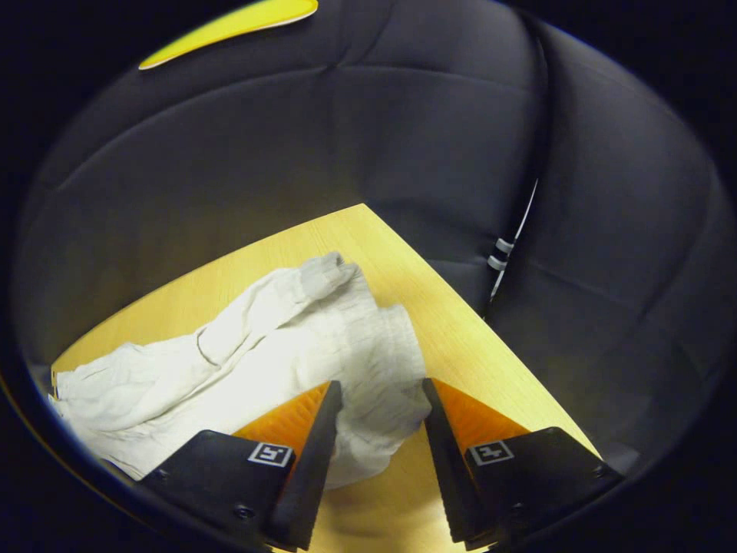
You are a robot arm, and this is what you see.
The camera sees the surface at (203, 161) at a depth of 18.1 cm.
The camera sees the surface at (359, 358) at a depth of 15.8 cm.
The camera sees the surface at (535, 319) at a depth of 33.7 cm.
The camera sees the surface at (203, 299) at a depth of 24.1 cm.
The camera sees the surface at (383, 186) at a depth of 31.3 cm.
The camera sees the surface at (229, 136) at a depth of 17.5 cm.
